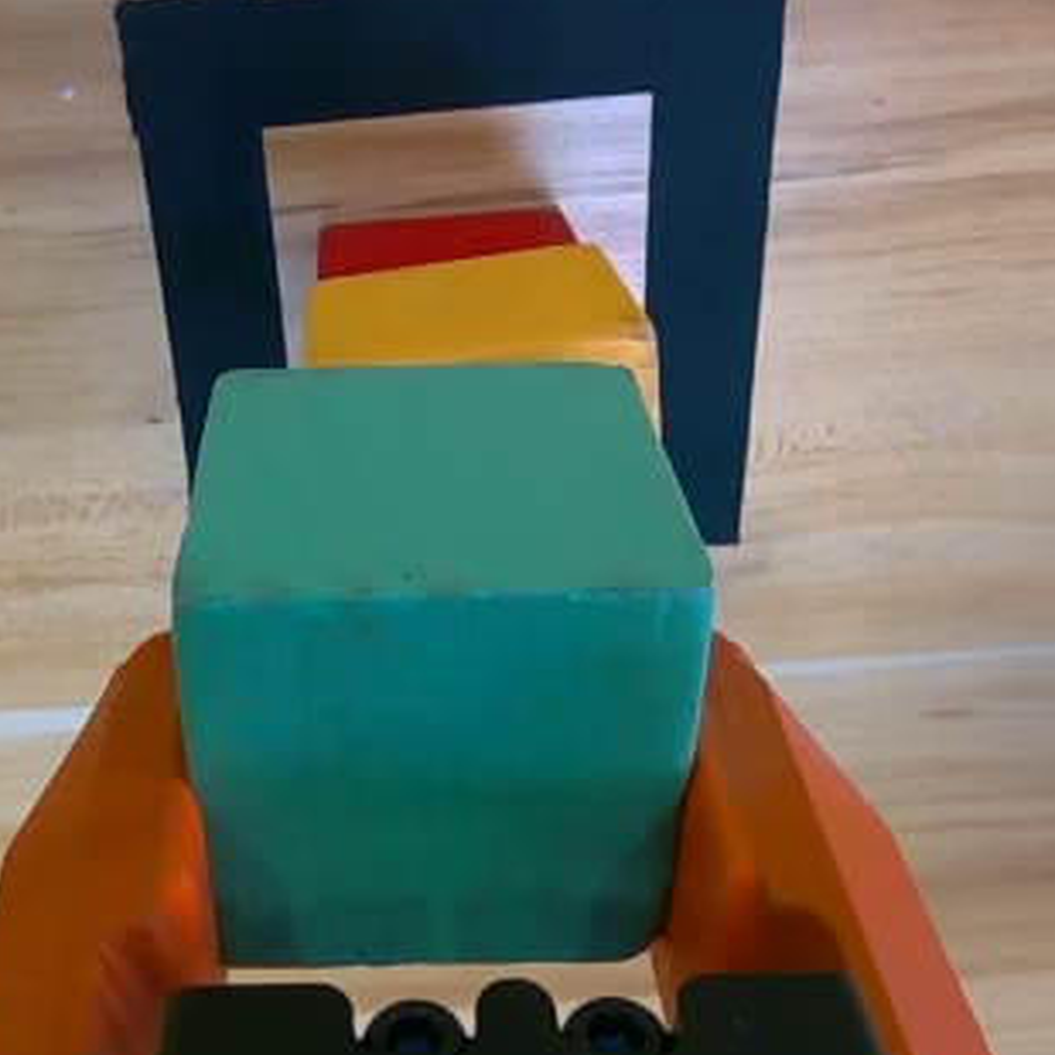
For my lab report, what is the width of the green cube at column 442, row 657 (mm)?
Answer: 40
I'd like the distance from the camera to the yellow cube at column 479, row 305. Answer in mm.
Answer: 166
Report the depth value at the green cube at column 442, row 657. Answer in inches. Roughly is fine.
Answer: 4
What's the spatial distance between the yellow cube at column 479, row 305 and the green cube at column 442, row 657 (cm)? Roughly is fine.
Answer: 8
